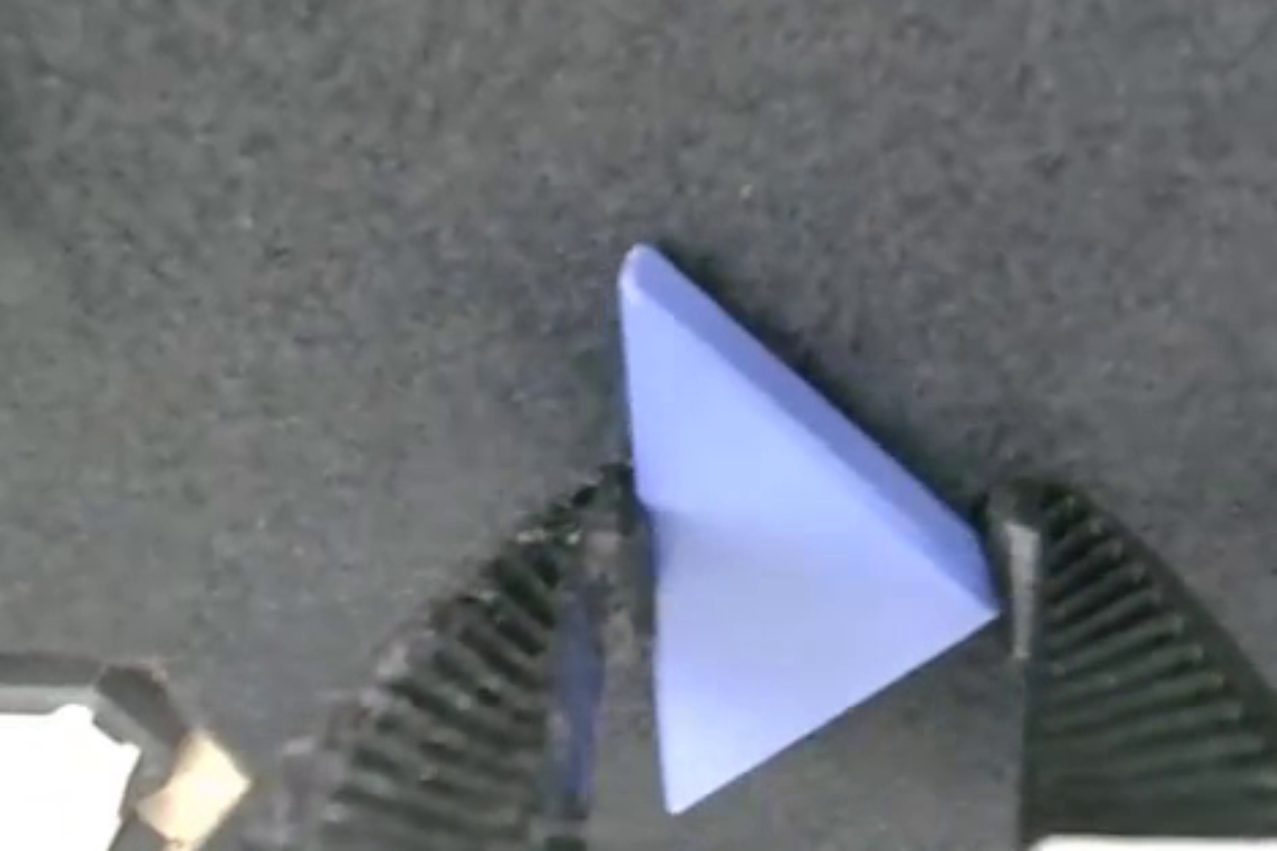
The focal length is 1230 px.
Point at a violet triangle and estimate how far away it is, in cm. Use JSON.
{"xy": [764, 523], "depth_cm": 12.5}
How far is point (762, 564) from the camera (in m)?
0.128
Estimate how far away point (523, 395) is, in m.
0.123
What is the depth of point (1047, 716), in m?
0.095
